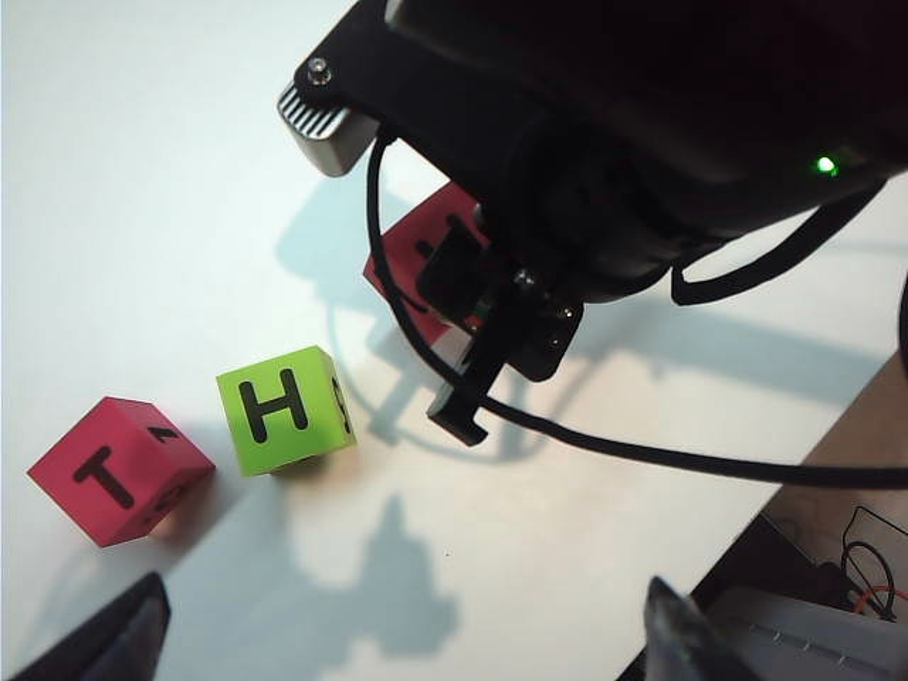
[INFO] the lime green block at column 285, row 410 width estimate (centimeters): 5.4
